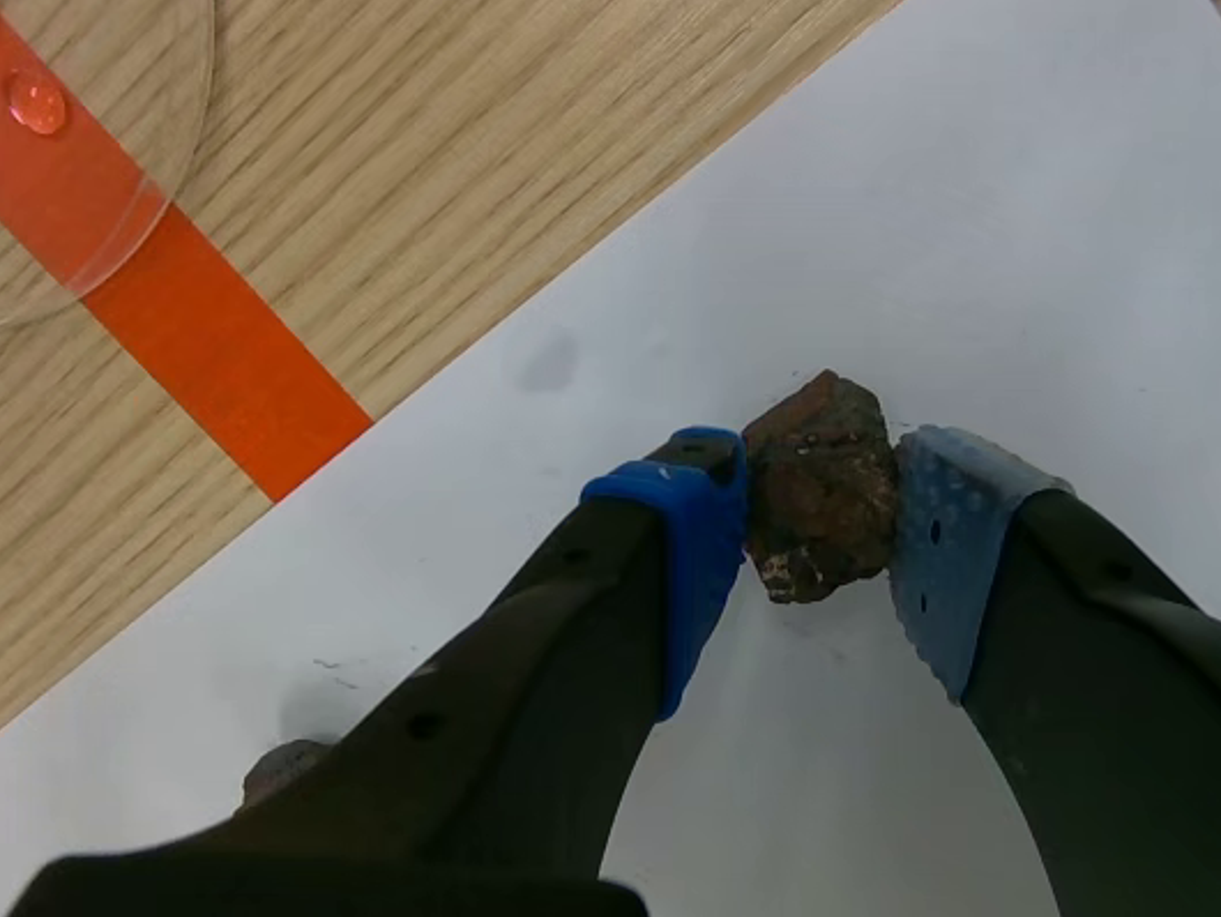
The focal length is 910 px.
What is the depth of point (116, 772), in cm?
14.2
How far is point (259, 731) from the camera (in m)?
0.139
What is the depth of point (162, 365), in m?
0.123
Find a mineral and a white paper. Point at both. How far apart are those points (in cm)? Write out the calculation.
Mineral: pixel (823, 480), depth ≈ 12.9 cm
White paper: pixel (1171, 256), depth ≈ 11.6 cm
Gap across the image ≈ 5.2 cm
Depth gap = 12.9 - 11.6 = 1.3 cm
Straight-line distance = sqrt(gap across the image^2 + depth gap^2) = sqrt(5.2^2 + 1.3^2) = 5.4 cm
